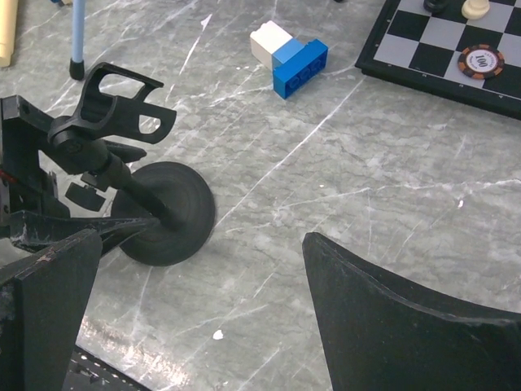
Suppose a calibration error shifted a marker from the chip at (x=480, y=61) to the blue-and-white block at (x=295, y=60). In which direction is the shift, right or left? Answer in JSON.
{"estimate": "left"}
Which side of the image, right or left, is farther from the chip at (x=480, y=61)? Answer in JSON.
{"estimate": "left"}
